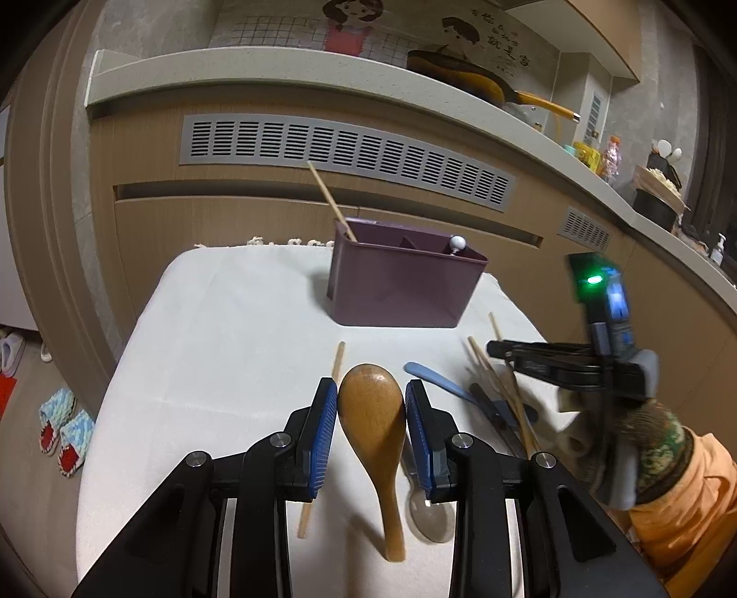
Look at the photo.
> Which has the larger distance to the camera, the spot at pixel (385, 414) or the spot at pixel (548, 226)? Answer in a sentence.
Comparing the spot at pixel (385, 414) with the spot at pixel (548, 226), the object at greater depth is the spot at pixel (548, 226).
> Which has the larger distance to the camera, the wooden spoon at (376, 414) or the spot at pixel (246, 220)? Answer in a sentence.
Comparing the wooden spoon at (376, 414) with the spot at pixel (246, 220), the object at greater depth is the spot at pixel (246, 220).
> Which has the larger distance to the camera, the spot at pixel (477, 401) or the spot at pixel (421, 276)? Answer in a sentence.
Comparing the spot at pixel (477, 401) with the spot at pixel (421, 276), the object at greater depth is the spot at pixel (421, 276).
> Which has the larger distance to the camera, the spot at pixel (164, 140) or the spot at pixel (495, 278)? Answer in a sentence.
Comparing the spot at pixel (164, 140) with the spot at pixel (495, 278), the object at greater depth is the spot at pixel (495, 278).
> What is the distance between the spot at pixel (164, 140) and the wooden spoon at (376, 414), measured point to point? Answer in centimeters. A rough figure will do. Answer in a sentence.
The Euclidean distance from the spot at pixel (164, 140) to the wooden spoon at (376, 414) measures 47 centimeters.
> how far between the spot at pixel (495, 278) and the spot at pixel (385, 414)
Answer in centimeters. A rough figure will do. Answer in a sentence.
Going straight from the spot at pixel (495, 278) to the spot at pixel (385, 414) covers 55 centimeters.
